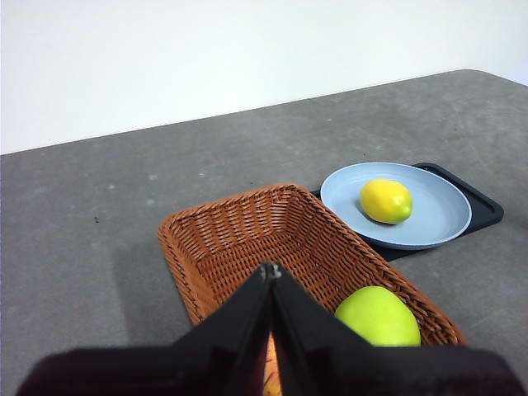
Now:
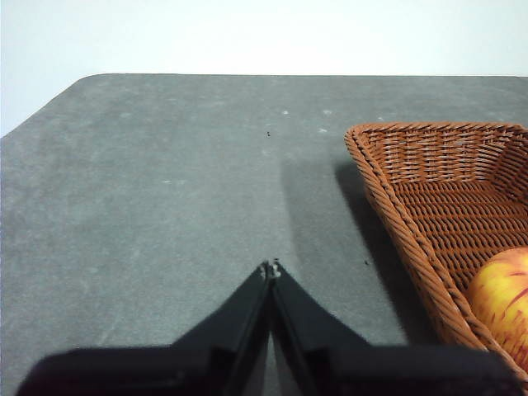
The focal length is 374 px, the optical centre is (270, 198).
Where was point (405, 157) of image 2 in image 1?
[216, 230]
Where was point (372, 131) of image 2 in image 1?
[183, 218]
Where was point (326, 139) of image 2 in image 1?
[154, 212]
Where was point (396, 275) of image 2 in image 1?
hidden
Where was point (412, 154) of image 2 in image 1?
[220, 227]
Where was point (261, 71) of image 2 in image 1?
[80, 136]
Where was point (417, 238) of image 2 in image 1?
hidden
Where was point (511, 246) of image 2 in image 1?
hidden
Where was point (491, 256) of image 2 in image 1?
hidden
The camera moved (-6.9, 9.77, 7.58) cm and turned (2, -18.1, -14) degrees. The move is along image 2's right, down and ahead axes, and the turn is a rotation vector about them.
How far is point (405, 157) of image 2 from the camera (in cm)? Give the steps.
In image 1: (216, 230)
Lens distortion: small
Corrected for the turn = (216, 230) rotated by (-2, 18.1, 14) degrees = (326, 244)
Parallax in y = 244 - 157 = 87 px
Pixels from centre = 244 - 198 = 46 px
Depth = (focal length * move down - pixels from centre * move ahead) / parallax = (374 * 9.77 - 46 * 7.58) / 87 = (3653.98 - 348.68) / 87 = 3305.3 / 87 = 38.0 cm
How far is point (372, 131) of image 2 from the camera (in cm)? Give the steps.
In image 1: (183, 218)
Lens distortion: small
Corrected for the turn = (183, 218) rotated by (-2, 18.1, 14) degrees = (298, 224)
Parallax in y = 224 - 131 = 93 px
Pixels from centre = 224 - 198 = 26 px
Depth = (focal length * move down - pixels from centre * move ahead) / parallax = (374 * 9.77 - 26 * 7.58) / 93 = (3653.98 - 197.08) / 93 = 3456.9 / 93 = 37.2 cm
